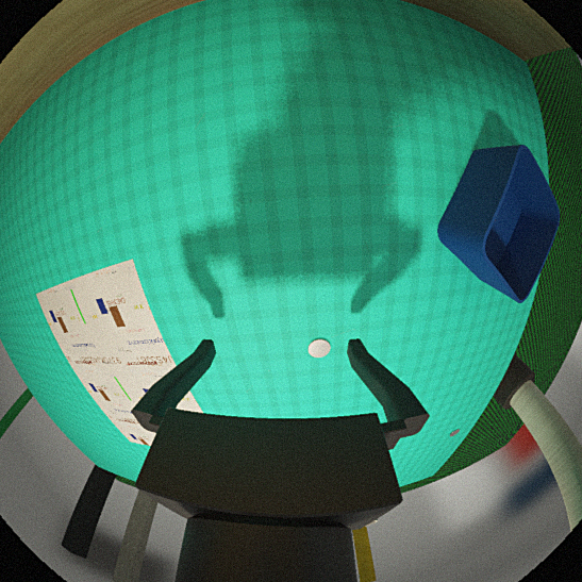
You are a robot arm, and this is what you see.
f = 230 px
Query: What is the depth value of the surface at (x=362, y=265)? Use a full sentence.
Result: The distance from the camera to the surface at (x=362, y=265) comes out to 0.167 meters.
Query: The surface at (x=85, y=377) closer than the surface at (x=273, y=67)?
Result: no
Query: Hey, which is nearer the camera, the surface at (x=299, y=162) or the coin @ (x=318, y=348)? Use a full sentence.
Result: Of the surface at (x=299, y=162) and the coin @ (x=318, y=348), the camera is closer to the surface at (x=299, y=162).
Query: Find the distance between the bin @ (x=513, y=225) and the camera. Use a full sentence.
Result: The z-distance from the camera to the bin @ (x=513, y=225) is 0.147 meters.
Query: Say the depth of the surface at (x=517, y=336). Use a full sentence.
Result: The surface at (x=517, y=336) appears at a camera distance of 0.207 meters.
